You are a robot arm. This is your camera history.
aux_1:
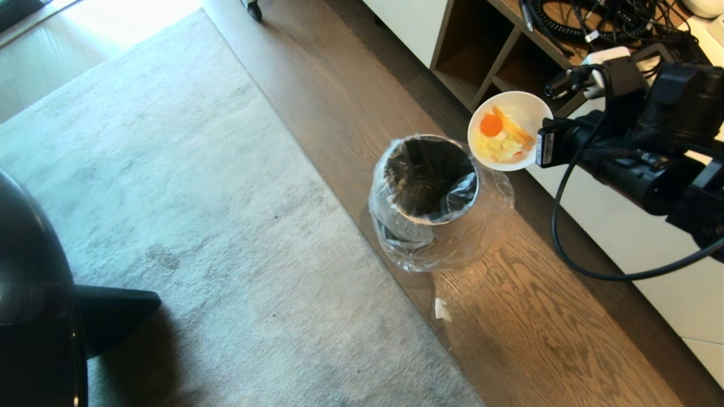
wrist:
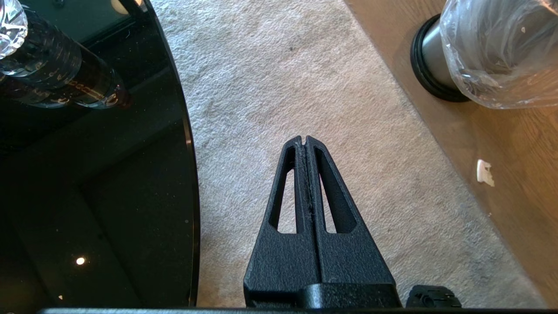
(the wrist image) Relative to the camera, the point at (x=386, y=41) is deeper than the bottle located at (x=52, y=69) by 47.1 cm.
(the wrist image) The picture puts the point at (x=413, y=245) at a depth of 66.6 cm.
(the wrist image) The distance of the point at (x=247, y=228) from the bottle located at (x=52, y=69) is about 49.3 cm.
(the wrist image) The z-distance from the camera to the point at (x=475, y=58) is 52.2 cm.
